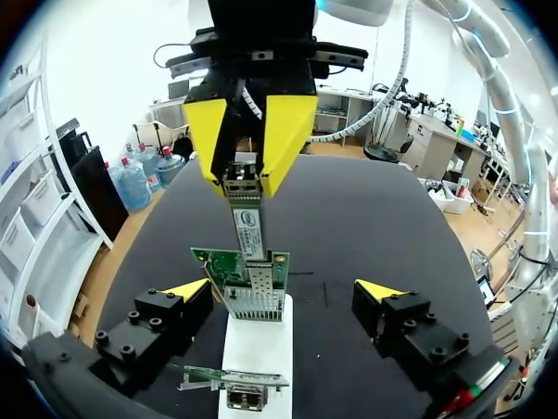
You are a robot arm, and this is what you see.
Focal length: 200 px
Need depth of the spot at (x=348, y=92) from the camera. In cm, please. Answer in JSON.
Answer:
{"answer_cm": 200.1}
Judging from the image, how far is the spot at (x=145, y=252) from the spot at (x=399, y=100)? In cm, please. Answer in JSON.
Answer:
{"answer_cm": 225.9}
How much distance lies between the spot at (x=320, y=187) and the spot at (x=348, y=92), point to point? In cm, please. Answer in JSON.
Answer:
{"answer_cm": 224.9}
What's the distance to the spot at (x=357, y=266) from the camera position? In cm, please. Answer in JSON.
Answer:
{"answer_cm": 27.7}
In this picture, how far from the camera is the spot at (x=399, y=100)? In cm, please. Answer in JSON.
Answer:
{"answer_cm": 150.0}
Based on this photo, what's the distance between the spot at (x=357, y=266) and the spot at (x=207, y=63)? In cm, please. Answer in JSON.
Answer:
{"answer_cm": 31.4}
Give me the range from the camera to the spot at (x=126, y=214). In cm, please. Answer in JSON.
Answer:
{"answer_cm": 136.5}
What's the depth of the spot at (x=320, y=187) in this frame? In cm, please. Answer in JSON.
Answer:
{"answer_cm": 42.6}
